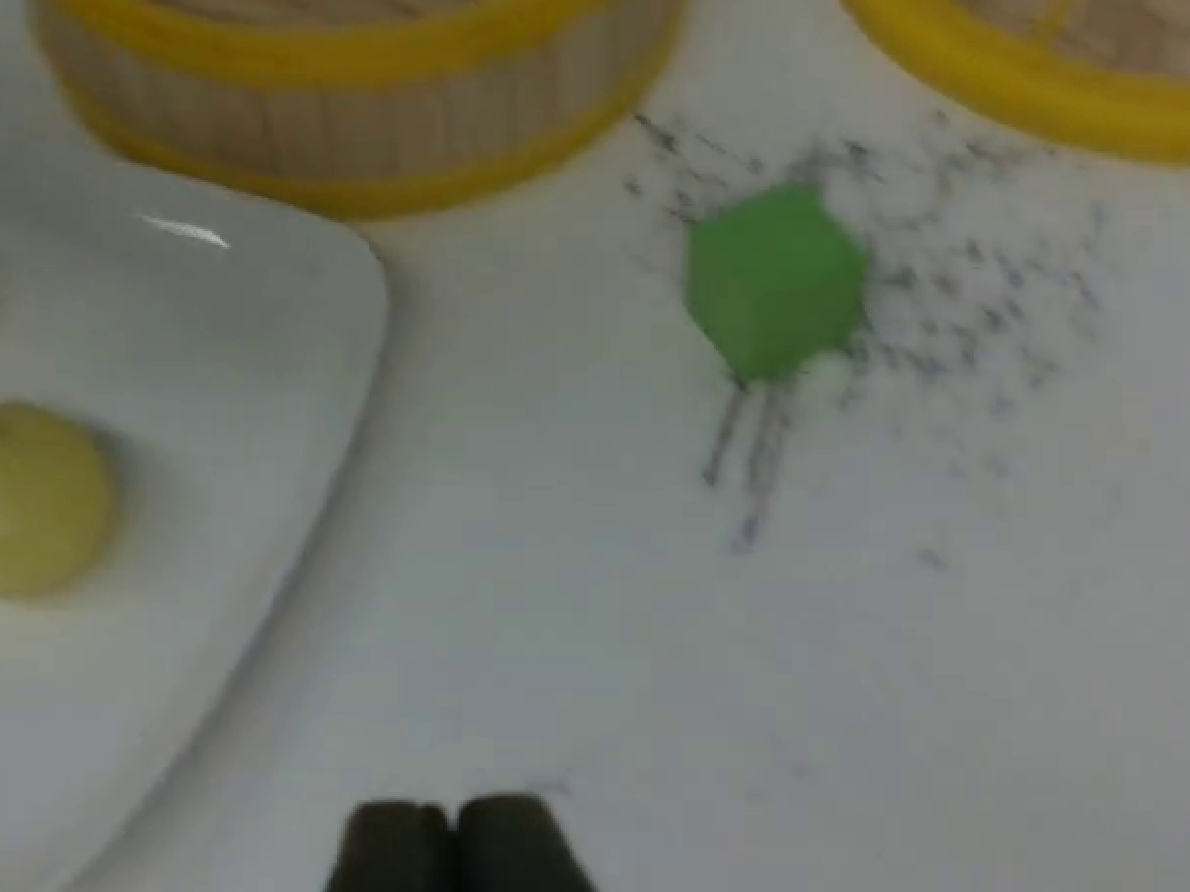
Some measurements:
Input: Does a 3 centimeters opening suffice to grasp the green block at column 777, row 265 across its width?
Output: No.
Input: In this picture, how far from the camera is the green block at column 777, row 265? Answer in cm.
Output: 46.5
